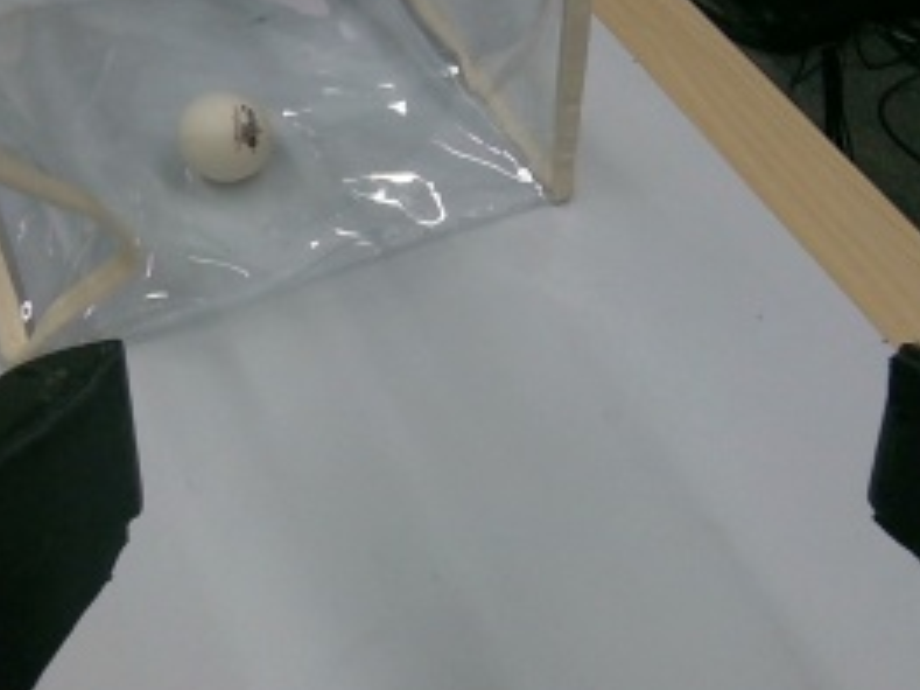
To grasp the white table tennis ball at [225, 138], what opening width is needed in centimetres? 3.8cm
